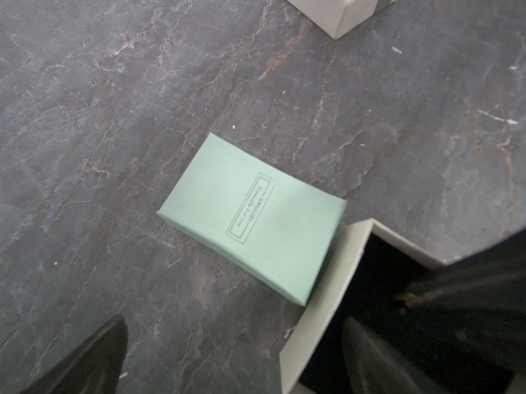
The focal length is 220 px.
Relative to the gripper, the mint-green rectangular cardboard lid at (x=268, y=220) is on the right.
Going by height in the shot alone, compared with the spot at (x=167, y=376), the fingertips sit higher.
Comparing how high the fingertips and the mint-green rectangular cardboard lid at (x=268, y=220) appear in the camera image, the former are lower.
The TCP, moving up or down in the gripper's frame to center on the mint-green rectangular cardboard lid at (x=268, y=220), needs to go 3.0cm up.
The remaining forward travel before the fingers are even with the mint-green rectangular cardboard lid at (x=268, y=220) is 2.8cm.
